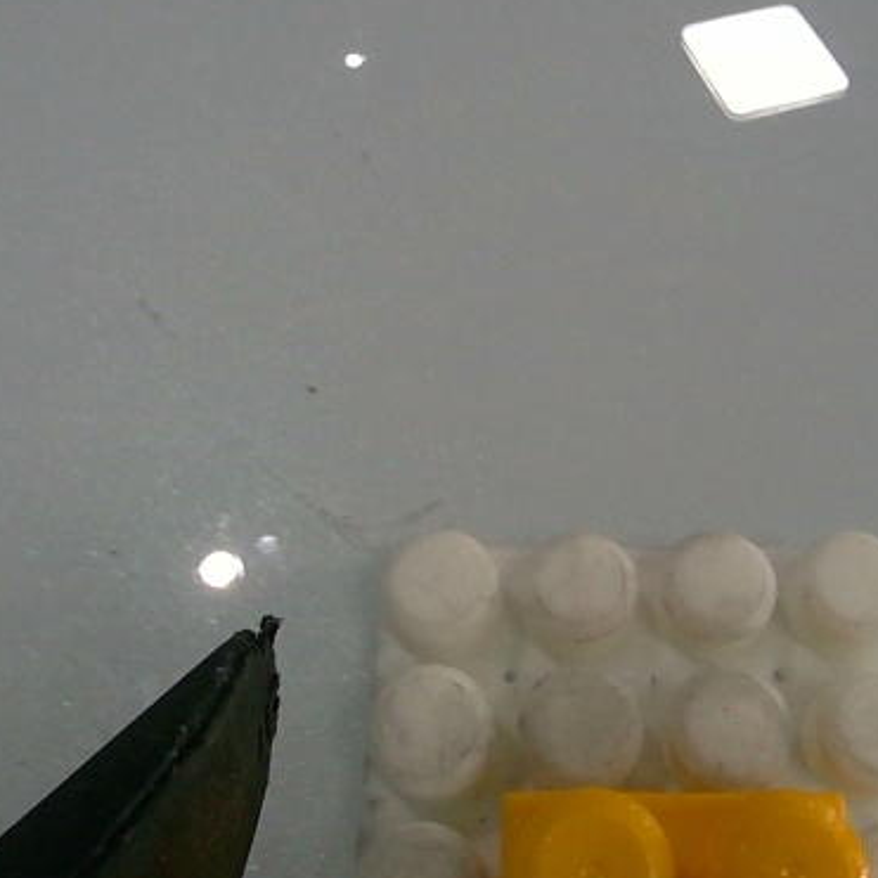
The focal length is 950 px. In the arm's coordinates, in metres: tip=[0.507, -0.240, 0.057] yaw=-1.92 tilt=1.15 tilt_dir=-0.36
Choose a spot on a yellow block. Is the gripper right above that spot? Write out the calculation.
Yellow block: at (670, 876)
Going straight down, the gripper lands at: (583, 782)
Error right in the picture ~ 0.014 m
Error up in the picture ~ -0.014 m
Picture right, in the arm's axes = (cos(yaw), sin(yaw)) = (cos(-1.92), sin(-1.92)) = (-0.342, -0.940)
Picture up, in the arm's axes = (-sin(yaw), cos(yaw)) = (0.940, -0.342)
Move = error right * picture right + error up * picture up = 0.014 * (-0.342, -0.940) + (-0.014) * (0.940, -0.342) = (-0.018, -0.008) m
New position = tip + move = (0.507, -0.240) + (-0.018, -0.008) = (0.489, -0.248) m
Distance to move = sqrt((-0.018)**2 + (-0.008)**2) = 0.01970 m
Lined up (within 0.02 m)? 0.01970 < 0.02, so yes
